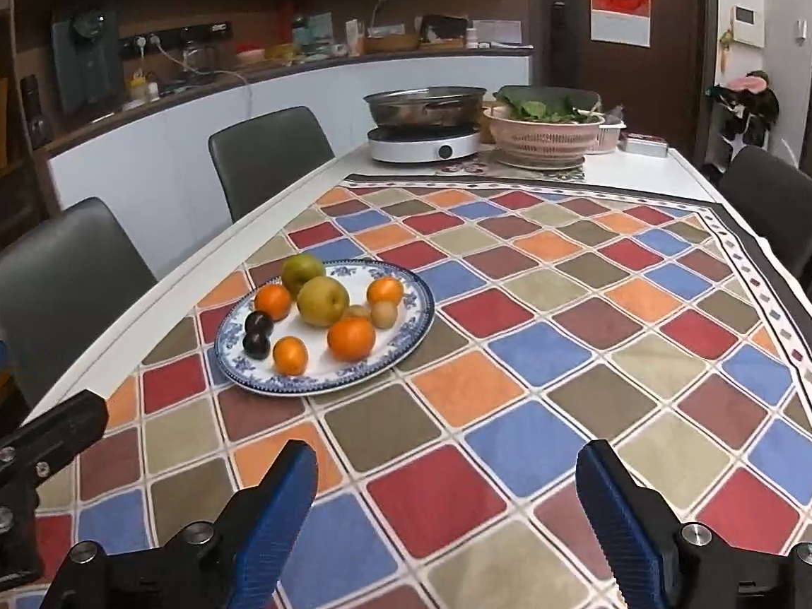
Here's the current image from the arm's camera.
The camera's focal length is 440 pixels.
Give me the width of the smooth glossy orange at (352,335), please. Use cm. No need to be exact.
4 cm.
Please tell me the depth of the blue-patterned white plate as seen from the camera. Use cm. No need to be exact.
34 cm.
